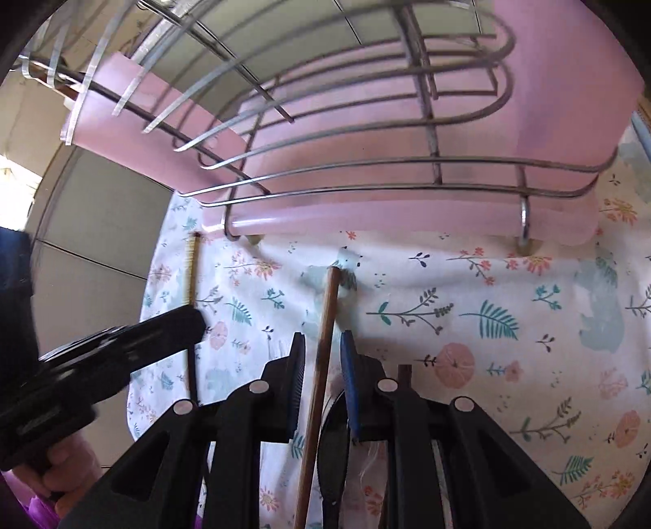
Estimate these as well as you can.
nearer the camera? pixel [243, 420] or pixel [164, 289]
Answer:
Pixel [243, 420].
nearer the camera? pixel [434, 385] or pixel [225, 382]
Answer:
Pixel [434, 385].
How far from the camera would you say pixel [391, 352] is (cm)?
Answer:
Roughly 12.2 centimetres.
